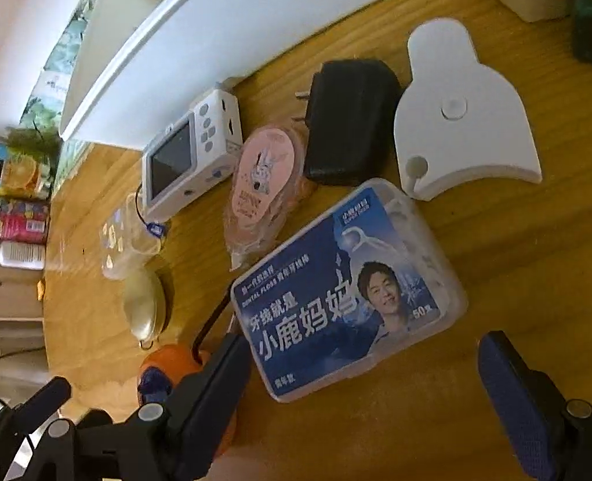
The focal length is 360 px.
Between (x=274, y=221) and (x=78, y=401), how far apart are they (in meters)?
0.433

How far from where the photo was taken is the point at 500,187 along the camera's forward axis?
0.125m

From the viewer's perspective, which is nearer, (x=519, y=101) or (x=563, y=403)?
(x=563, y=403)

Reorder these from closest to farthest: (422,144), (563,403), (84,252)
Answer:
(563,403), (422,144), (84,252)

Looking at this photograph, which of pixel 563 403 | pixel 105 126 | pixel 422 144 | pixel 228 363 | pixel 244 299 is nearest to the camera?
pixel 563 403

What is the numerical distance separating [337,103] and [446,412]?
0.141 m

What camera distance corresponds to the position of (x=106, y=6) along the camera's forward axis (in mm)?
273

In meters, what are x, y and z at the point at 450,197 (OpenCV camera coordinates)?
(0.063, -0.018, 0.137)

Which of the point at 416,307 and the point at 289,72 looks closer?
the point at 416,307

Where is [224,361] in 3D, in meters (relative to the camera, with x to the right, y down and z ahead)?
(-0.022, 0.035, 0.101)

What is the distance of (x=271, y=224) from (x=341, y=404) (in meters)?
0.093

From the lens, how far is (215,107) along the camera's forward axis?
19.9 cm

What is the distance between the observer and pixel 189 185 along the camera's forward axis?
0.211 metres

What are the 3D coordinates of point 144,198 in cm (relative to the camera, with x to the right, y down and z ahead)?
(-10.8, -2.9, 23.6)

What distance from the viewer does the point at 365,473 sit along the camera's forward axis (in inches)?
5.78

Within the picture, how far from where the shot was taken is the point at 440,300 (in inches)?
4.11

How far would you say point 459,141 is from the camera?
118 millimetres

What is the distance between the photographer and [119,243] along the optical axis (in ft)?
0.813

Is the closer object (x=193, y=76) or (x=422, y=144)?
(x=422, y=144)

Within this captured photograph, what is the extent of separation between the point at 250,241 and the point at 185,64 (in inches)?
4.48

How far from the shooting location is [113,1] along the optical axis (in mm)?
280

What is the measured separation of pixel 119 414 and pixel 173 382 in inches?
7.75

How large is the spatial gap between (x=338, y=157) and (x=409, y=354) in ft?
0.290
